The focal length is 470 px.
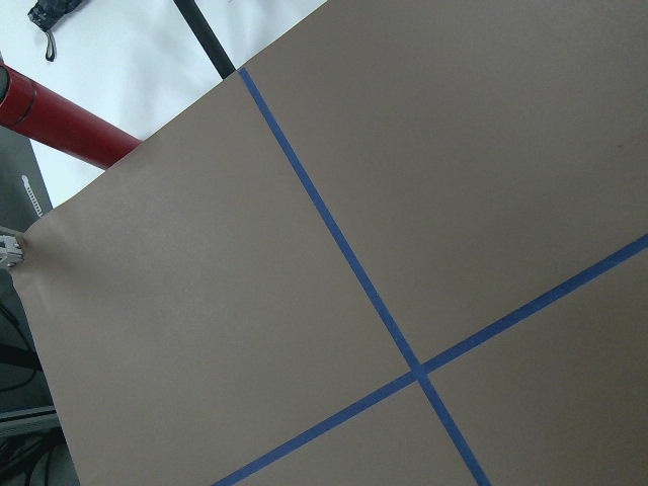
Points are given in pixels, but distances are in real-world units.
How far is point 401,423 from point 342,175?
251 mm

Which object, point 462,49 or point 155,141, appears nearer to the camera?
point 462,49

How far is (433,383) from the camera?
43.1 centimetres

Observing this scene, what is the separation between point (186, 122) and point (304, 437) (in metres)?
0.39

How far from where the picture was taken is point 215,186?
54.5cm

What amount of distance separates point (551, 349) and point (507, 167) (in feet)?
0.56

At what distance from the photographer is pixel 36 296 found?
0.60 m

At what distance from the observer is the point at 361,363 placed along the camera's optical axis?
455mm

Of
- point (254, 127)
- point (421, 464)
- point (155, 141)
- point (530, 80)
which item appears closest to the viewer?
point (421, 464)

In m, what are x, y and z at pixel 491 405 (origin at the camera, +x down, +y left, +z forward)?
(0.140, -0.146, 0.412)

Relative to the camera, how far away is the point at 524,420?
1.319ft

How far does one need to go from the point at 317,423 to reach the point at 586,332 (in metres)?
0.26

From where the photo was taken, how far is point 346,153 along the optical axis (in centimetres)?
49.9

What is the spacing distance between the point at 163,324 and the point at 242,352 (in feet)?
0.35

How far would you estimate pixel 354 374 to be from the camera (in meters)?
0.46

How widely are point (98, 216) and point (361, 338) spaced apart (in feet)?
1.21

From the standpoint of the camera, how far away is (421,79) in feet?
1.60

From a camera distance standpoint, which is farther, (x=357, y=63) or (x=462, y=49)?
(x=357, y=63)

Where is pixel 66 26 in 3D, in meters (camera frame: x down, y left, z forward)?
(-0.384, 0.453, 0.822)

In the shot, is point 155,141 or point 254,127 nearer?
point 254,127

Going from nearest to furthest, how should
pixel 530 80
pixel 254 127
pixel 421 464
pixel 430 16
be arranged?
pixel 421 464 < pixel 530 80 < pixel 430 16 < pixel 254 127

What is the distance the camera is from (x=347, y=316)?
0.47m

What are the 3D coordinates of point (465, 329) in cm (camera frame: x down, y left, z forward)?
(7.6, -12.8, 43.0)
